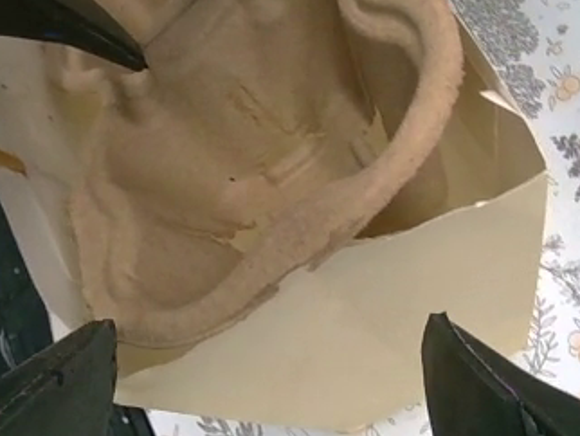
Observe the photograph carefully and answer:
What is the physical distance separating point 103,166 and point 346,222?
0.291ft

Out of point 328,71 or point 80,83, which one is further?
point 80,83

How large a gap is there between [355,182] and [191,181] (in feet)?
0.27

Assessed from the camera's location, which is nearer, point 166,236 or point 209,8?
point 166,236

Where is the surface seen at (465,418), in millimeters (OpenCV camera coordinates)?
(29, 33, 117)

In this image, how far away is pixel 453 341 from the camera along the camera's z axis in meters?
0.13

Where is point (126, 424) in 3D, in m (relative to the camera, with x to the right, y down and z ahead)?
(-0.105, 0.132, 0.447)

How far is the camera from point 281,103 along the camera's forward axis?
0.682ft

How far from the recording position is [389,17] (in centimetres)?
15.8

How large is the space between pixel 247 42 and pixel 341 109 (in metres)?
0.03

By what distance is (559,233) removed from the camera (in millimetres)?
399

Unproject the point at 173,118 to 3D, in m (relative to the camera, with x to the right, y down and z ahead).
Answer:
(-0.034, -0.029, 0.209)

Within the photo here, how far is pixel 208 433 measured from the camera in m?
0.42

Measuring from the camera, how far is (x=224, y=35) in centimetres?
20.1

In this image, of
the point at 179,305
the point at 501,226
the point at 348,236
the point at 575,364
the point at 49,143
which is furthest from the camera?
the point at 575,364

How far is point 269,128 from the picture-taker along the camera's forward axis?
21.0cm

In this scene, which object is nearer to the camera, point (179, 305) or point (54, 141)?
point (179, 305)

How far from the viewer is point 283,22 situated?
0.656ft

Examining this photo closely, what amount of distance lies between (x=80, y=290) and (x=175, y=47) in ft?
0.25

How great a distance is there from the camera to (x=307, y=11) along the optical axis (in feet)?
0.65

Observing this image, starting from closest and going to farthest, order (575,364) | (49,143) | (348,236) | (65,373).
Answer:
(65,373)
(348,236)
(49,143)
(575,364)

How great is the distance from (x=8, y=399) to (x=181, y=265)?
0.08 m

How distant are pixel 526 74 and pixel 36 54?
304 millimetres
